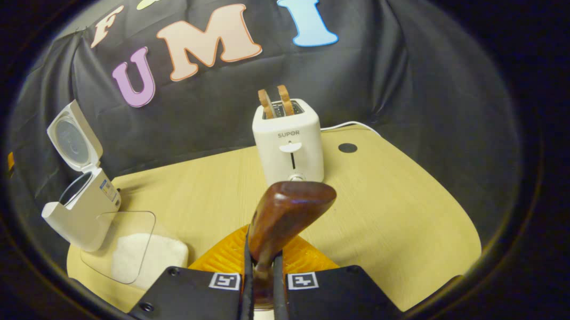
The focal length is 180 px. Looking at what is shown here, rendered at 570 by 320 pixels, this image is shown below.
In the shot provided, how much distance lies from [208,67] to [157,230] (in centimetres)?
60.8

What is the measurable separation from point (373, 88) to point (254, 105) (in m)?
0.483

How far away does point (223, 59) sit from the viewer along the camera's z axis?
488 mm

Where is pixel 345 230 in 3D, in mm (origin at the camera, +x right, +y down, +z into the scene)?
(105, 134, 256)

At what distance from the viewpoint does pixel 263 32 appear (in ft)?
1.472

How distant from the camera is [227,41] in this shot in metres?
0.447

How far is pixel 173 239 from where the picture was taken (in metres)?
0.245

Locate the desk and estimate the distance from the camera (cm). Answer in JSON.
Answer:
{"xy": [392, 212], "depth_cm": 26.3}

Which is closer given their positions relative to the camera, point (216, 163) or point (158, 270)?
point (158, 270)

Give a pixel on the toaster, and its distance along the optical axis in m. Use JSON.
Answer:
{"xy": [288, 140], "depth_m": 0.293}

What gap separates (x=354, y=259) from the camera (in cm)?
20.4

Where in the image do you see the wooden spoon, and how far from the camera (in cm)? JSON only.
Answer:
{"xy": [286, 214], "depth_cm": 7.1}

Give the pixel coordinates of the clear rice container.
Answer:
[136,249]

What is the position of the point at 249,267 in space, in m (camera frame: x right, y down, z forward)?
(-0.018, 0.070, 0.080)

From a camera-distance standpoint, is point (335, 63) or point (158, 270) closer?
point (158, 270)

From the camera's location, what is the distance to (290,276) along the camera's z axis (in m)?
0.068

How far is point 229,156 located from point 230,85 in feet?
0.972

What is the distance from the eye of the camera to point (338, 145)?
50.0cm

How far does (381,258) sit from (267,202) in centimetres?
25.0

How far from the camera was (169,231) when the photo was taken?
0.929ft

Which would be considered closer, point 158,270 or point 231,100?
point 158,270
